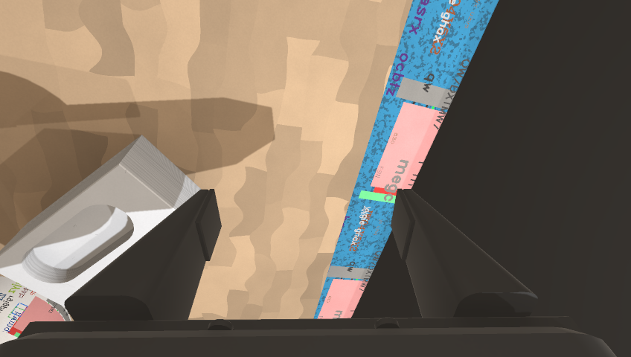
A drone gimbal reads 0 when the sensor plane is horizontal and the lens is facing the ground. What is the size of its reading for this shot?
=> ~31°
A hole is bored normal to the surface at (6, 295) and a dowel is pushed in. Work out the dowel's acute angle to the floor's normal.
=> ~87°
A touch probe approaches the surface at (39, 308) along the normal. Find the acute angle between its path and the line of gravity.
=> ~87°
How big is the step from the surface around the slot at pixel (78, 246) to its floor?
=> ~1.1 centimetres
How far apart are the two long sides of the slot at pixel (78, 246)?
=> ~2.6 centimetres
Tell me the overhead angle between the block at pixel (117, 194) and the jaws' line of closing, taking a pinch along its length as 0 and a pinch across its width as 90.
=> ~34°
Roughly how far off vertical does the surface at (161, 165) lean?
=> ~0°
